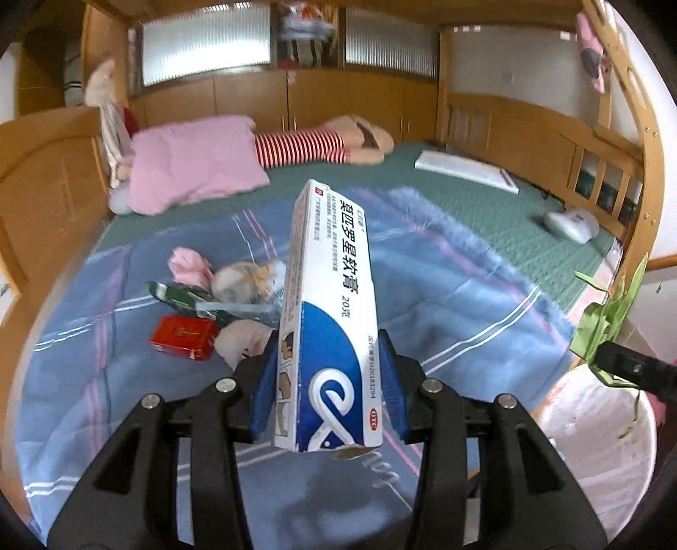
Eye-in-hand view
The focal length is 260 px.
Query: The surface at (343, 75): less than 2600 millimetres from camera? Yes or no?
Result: Yes.
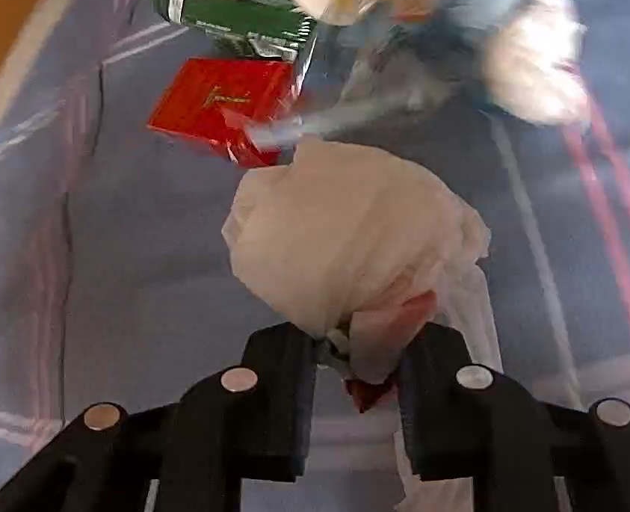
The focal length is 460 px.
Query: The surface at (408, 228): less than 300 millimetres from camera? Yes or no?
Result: Yes.
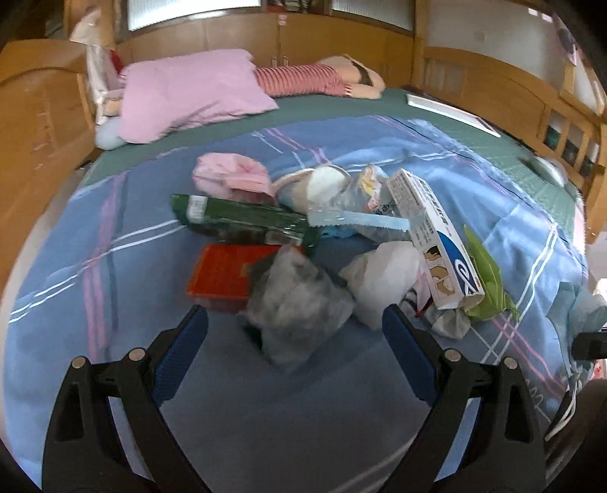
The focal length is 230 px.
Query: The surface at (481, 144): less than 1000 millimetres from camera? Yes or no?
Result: Yes.
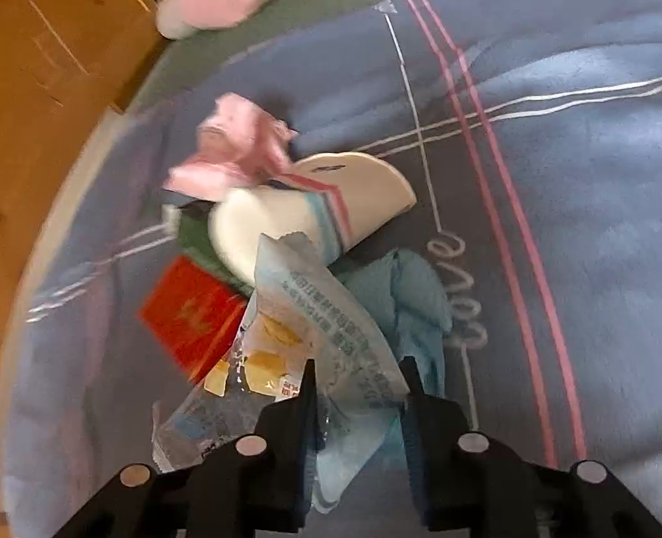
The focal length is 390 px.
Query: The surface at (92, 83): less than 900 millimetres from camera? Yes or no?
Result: Yes.
